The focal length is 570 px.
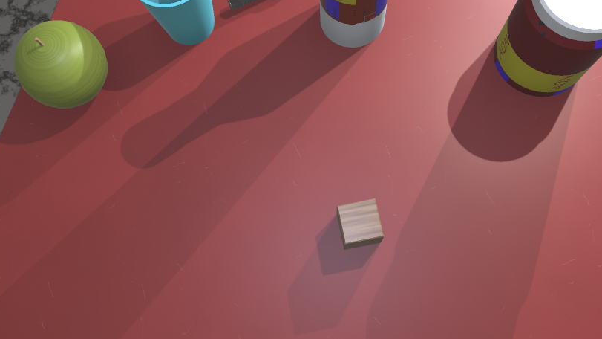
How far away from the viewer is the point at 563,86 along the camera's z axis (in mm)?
480

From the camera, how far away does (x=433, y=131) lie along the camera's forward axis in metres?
0.50

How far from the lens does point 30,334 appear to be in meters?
0.47

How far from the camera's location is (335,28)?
0.51 m

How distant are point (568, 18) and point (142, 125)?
358 mm

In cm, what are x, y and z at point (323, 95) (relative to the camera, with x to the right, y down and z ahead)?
(2.0, -6.7, 51.5)

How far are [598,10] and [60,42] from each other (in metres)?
0.41

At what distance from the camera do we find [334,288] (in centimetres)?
46.5

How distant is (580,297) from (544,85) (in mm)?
175

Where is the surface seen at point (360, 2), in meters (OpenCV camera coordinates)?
(0.048, -0.133, 0.457)

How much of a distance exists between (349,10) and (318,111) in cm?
9.3

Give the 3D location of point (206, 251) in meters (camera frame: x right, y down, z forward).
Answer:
(-0.079, 0.069, 0.480)

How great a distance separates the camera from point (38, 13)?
5.150 feet

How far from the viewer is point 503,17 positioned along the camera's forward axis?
528mm

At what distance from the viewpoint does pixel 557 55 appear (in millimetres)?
431

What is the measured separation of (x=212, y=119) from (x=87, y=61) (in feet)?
0.38

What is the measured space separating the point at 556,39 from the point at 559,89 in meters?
0.08

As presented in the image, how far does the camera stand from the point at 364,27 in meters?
0.49
